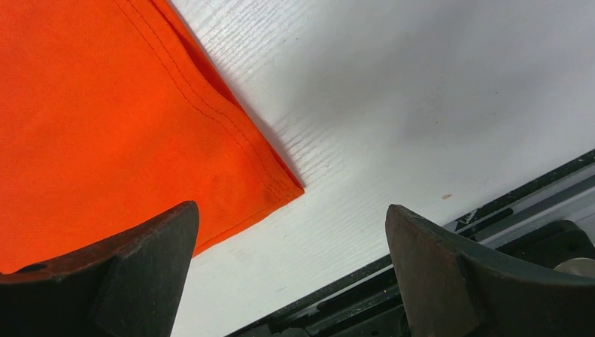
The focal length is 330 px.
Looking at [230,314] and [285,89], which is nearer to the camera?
[285,89]

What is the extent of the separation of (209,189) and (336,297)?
122mm

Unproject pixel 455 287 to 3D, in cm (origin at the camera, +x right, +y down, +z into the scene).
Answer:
(4.1, 3.1, 8.3)

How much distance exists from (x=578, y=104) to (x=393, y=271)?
14.1 centimetres

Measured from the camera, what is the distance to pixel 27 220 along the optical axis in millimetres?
231

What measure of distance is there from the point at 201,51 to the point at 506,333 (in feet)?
0.54

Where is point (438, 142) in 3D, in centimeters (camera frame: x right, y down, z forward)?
(7.6, -1.4, 17.5)

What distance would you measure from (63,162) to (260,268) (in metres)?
0.14

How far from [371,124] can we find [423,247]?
0.281 feet

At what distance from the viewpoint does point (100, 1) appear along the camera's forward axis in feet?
0.52

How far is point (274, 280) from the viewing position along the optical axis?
0.23 metres

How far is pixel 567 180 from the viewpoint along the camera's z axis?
0.18 meters

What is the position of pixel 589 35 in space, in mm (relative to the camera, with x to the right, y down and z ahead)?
(132, -60, 146)

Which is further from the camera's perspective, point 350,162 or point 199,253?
point 199,253

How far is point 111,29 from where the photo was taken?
165mm

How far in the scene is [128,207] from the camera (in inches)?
8.52

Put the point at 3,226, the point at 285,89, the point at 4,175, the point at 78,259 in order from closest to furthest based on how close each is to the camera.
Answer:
the point at 78,259 → the point at 285,89 → the point at 4,175 → the point at 3,226

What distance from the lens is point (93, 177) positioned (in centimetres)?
20.8

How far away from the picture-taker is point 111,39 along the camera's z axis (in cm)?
16.8

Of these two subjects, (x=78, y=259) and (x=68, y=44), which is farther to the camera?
(x=68, y=44)

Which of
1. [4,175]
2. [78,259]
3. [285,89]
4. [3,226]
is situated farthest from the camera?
[3,226]

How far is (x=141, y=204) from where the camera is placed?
0.704 ft

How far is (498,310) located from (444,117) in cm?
12.2
